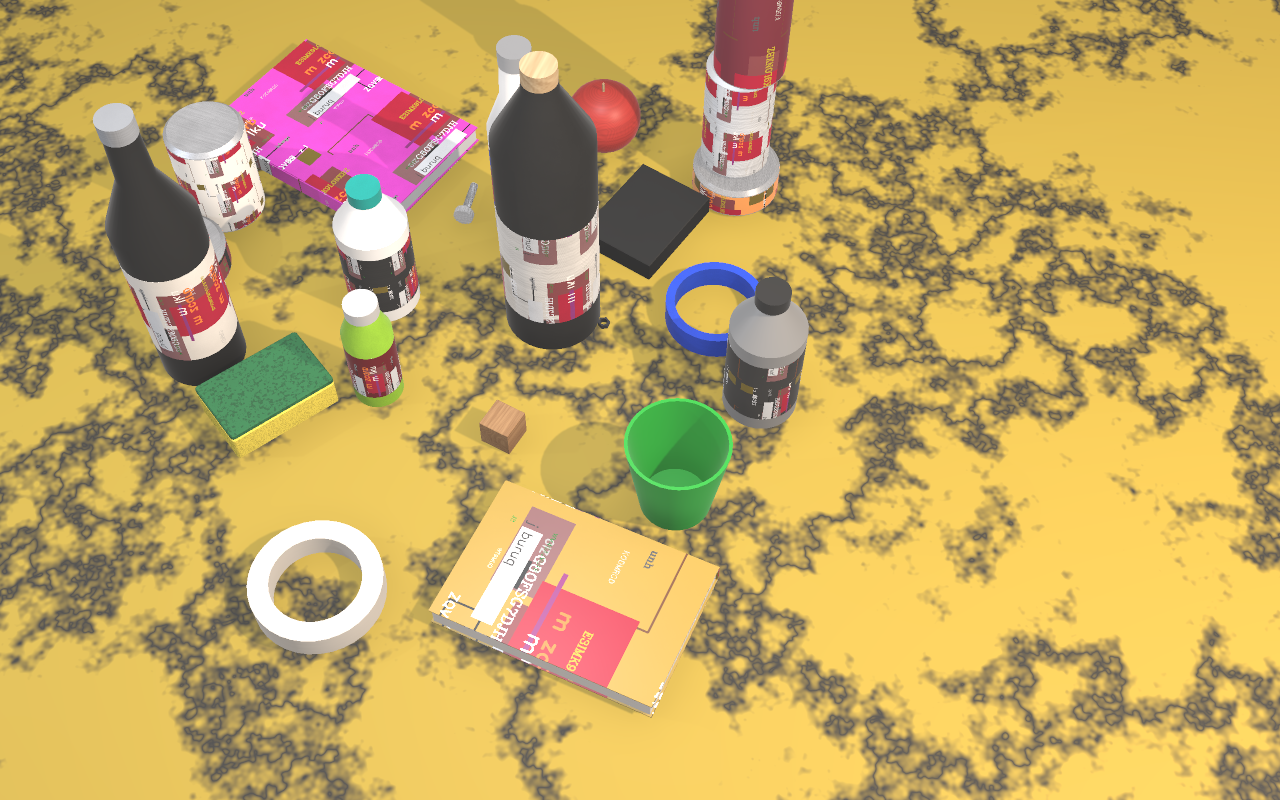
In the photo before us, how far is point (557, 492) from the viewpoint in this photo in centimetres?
130.5

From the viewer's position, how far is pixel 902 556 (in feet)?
4.180

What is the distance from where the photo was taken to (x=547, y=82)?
1.155 m

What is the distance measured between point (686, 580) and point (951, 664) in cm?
22.4

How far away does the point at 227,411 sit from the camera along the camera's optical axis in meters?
1.306

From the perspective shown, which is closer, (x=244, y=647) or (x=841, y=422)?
(x=244, y=647)

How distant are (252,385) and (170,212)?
184 mm

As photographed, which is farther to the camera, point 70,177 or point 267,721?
point 70,177

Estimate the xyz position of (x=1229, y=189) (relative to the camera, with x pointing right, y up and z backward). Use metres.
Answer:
(0.590, 0.211, -1.511)

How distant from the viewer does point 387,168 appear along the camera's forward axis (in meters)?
1.489

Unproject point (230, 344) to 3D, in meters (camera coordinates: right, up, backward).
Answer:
(-0.365, 0.049, -1.347)

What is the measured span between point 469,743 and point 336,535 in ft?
0.687

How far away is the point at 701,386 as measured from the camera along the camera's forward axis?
136.9cm

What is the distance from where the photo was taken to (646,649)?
120.1 centimetres

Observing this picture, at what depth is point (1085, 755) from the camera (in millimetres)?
1177

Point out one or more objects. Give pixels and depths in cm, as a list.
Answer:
- book [576,597]: 122.6 cm
- bottle [377,246]: 132.0 cm

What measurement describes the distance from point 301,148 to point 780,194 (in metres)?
0.479
